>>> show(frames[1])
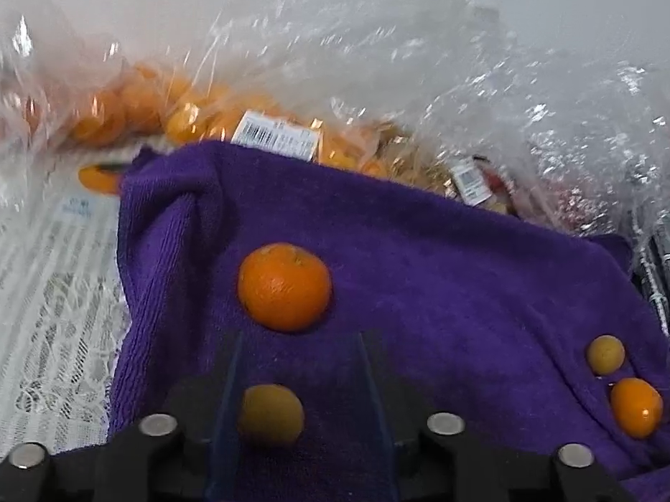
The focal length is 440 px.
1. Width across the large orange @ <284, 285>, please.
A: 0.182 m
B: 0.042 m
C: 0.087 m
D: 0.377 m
B
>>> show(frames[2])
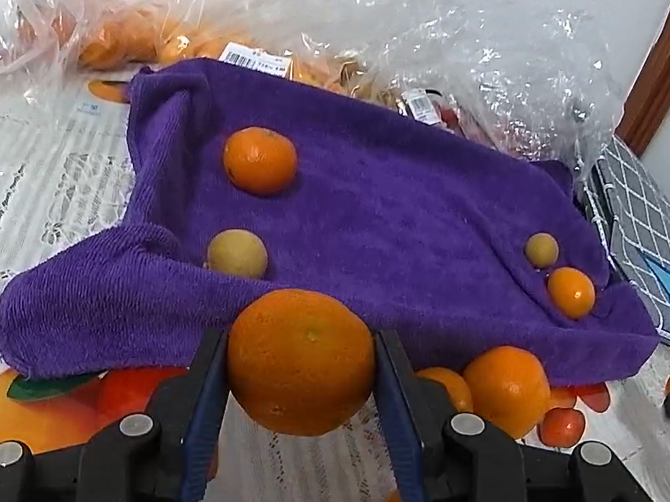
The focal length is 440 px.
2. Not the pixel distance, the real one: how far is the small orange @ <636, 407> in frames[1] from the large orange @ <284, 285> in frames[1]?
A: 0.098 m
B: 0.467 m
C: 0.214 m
C
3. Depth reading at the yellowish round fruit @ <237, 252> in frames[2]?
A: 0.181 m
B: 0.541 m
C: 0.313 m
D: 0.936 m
A
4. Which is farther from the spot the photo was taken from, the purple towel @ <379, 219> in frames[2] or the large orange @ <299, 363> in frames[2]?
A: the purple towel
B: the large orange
A
